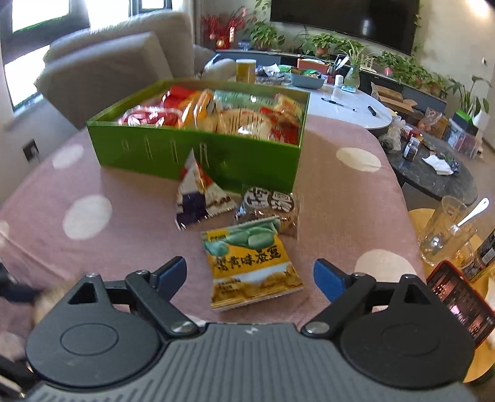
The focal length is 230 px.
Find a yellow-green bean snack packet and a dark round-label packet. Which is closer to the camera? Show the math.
Yellow-green bean snack packet: at (250, 265), depth ≈ 16.6 cm
Dark round-label packet: at (267, 205), depth ≈ 19.8 cm
Depths: 16.6 < 19.8
Closer to the camera: yellow-green bean snack packet
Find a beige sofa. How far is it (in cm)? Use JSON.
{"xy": [117, 62], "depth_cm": 41.8}
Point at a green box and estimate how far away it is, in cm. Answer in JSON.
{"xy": [198, 148], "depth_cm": 21.5}
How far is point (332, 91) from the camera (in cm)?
91.9
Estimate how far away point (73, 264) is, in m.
0.169
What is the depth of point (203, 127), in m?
0.232
